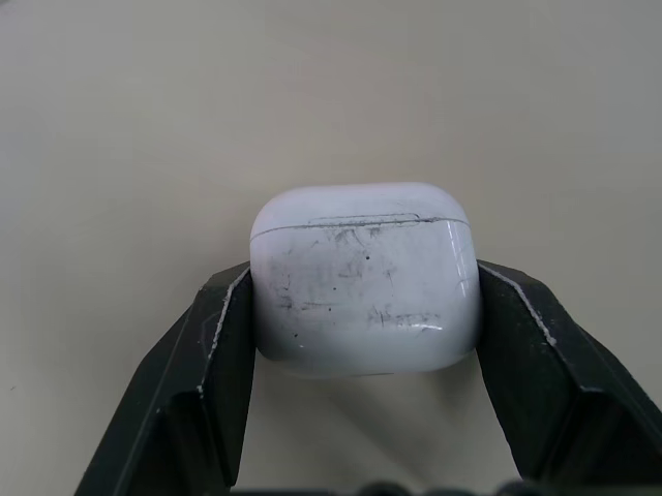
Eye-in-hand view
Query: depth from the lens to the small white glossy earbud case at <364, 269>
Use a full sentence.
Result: The range from the camera to the small white glossy earbud case at <364, 269> is 0.081 meters.
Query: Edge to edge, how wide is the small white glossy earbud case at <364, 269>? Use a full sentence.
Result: In reality, the small white glossy earbud case at <364, 269> is 0.045 meters wide.
